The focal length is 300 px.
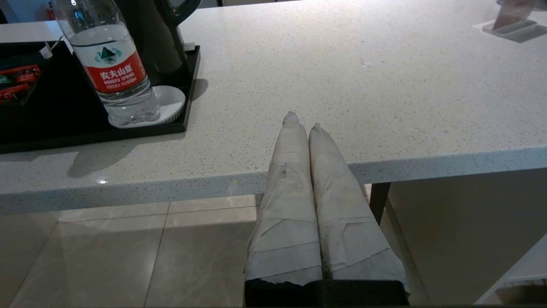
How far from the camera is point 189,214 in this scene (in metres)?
1.342

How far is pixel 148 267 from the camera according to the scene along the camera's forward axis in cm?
117.9

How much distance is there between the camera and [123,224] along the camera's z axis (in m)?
1.332

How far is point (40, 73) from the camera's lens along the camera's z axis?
36.8cm

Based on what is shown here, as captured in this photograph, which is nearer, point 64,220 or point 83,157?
point 83,157

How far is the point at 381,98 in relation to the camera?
366 millimetres

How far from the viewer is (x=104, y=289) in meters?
1.135

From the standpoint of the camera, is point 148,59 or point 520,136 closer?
point 520,136

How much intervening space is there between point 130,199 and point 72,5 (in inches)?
7.71

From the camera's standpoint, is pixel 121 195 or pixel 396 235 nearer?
pixel 121 195

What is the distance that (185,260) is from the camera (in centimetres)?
118.6

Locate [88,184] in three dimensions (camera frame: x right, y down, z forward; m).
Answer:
(-0.191, 0.031, 0.310)

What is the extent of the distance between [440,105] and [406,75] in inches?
2.96

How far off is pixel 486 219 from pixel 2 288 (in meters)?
1.555

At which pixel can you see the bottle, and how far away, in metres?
(113, 63), 0.317 metres

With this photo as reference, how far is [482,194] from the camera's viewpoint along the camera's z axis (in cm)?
63.8

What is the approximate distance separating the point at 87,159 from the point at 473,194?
2.473 ft

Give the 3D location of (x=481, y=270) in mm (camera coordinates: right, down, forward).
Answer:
(487, 273, 672)
